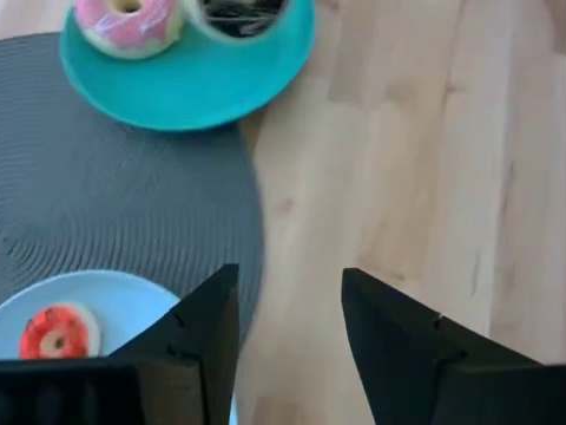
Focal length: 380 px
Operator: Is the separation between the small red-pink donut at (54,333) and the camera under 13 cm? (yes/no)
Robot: no
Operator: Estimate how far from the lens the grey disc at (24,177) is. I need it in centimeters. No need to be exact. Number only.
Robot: 28
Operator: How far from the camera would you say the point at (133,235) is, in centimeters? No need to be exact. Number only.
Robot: 27
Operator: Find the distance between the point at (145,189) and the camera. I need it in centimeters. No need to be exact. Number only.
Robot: 28
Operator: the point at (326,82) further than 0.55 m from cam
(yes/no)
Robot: no
